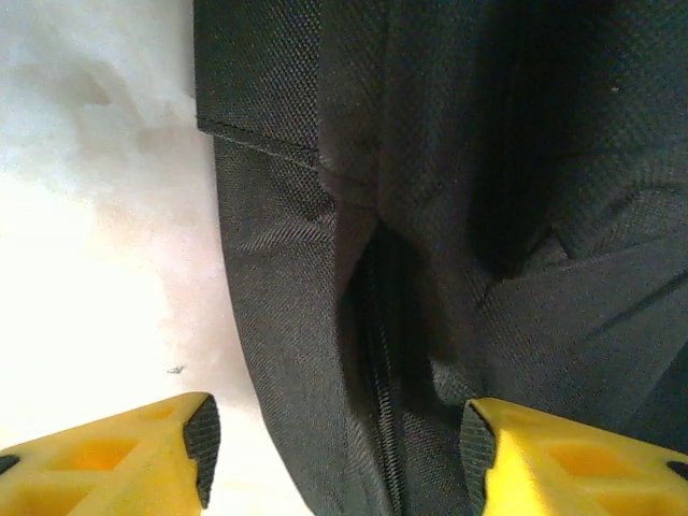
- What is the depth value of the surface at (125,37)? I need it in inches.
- 5.1 inches.
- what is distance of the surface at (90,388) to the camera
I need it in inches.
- 6.4 inches.
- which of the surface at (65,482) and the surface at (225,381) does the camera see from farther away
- The surface at (225,381).
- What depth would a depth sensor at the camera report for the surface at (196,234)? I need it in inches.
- 6.4 inches.
